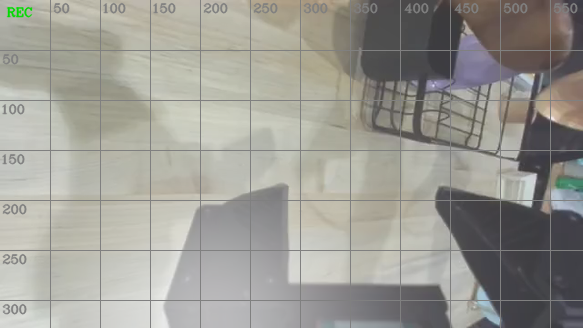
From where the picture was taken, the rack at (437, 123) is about 60.3 centimetres away.
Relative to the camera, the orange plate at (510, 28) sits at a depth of 26.6 centimetres.
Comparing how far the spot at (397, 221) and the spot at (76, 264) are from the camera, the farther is the spot at (397, 221).
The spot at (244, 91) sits 34.9 centimetres from the camera.
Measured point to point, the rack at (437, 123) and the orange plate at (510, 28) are 35.1 centimetres apart.
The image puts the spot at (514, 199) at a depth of 82.3 centimetres.
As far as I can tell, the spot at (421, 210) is 61.8 centimetres from the camera.
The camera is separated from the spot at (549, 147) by 146.2 centimetres.
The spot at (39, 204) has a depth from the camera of 25.5 centimetres.
